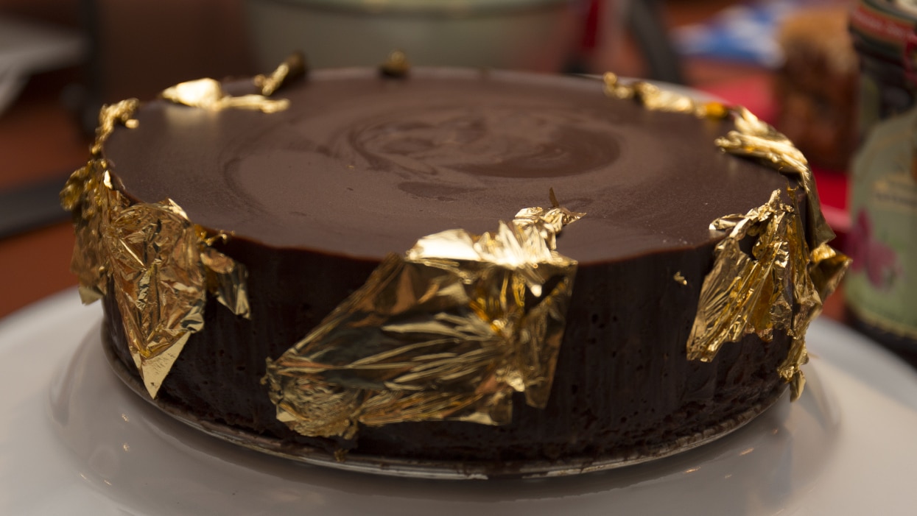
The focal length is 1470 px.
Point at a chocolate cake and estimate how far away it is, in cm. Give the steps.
Pixel: (463, 179)
Edges: (105, 179), (799, 301)
Size in the image = √((799 − 105)² + (301 − 179)²) = 705 px
True size ≈ 20.0 cm
Distance = focal length × true size ÷ size in the image = 1470 × 20.0 ÷ 705 = 41.7 cm
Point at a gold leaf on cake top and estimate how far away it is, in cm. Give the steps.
Pixel: (435, 333)
Edges: (279, 412), (573, 264)
Size in the image = √((573 − 279)² + (412 − 264)²) = 329 px
True size ≈ 8.5 cm
Distance = focal length × true size ÷ size in the image = 1470 × 8.5 ÷ 329 = 38.0 cm
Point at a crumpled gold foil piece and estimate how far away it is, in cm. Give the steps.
Pixel: (774, 252)
Edges: (711, 104), (799, 395)
Size in the image = √((799 − 711)² + (395 − 104)²) = 304 px
True size ≈ 8.5 cm
Distance = focal length × true size ÷ size in the image = 1470 × 8.5 ÷ 304 = 41.1 cm
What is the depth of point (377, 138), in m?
0.469
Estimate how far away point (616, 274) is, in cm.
38.5
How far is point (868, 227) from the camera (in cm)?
53.5
